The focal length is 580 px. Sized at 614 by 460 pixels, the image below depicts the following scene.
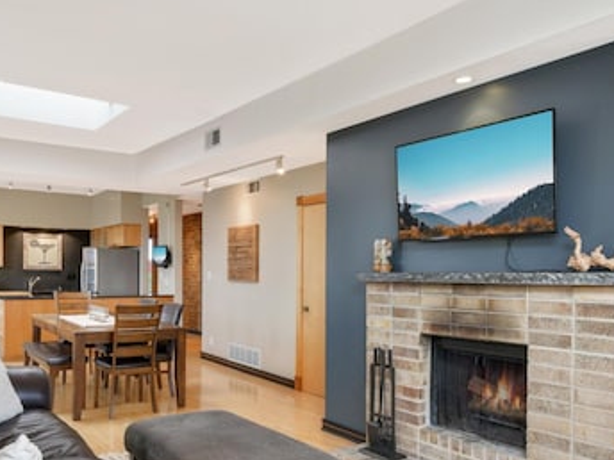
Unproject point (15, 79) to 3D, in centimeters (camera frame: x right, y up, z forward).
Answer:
(-218, 111, 437)

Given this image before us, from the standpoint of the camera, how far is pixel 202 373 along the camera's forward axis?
6741mm

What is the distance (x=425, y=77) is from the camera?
11.1ft

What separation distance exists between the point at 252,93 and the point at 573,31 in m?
2.57

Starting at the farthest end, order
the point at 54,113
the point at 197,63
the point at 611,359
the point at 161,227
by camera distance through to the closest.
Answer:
the point at 161,227 > the point at 54,113 > the point at 197,63 > the point at 611,359

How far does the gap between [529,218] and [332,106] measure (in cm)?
158

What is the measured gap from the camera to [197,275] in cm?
1008

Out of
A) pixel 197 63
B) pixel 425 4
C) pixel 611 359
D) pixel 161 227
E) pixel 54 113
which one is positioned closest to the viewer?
pixel 611 359

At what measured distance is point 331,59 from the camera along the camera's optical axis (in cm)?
400

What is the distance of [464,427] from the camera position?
353cm

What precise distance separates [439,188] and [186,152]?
318 centimetres

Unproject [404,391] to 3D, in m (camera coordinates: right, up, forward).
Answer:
(0.64, -1.07, 3.73)

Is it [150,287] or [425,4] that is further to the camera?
[150,287]

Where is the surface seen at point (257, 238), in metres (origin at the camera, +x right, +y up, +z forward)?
(-0.58, -0.11, 6.77)

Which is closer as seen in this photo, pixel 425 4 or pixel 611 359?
pixel 611 359

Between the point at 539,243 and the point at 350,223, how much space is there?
5.09 ft

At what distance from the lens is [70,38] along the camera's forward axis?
11.9 ft

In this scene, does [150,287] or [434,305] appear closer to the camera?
[434,305]

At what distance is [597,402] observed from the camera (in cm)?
274

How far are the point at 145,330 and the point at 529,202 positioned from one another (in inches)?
127

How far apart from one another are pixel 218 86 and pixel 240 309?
10.7ft

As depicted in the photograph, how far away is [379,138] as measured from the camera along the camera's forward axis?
415 centimetres

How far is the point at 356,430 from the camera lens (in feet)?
13.7
